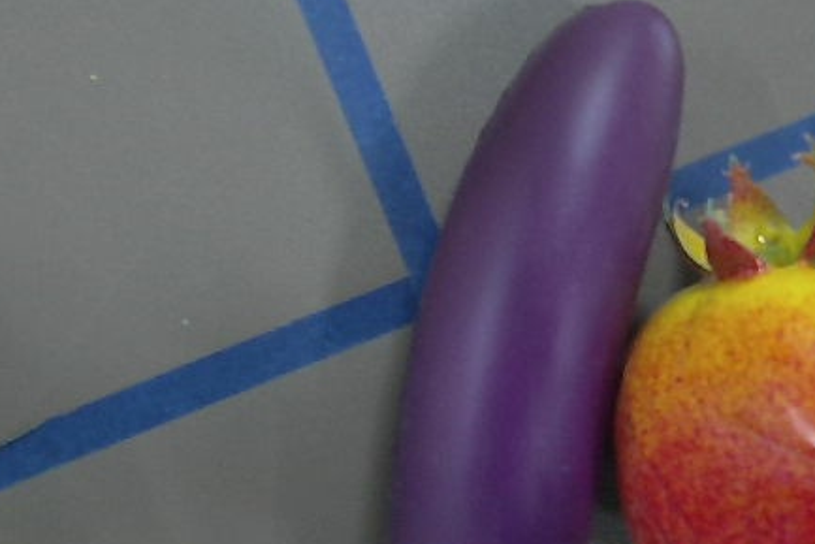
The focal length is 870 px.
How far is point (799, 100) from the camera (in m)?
0.201
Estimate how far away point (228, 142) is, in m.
0.186
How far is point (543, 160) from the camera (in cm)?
16.8
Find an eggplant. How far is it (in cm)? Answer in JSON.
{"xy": [535, 270], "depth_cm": 16.5}
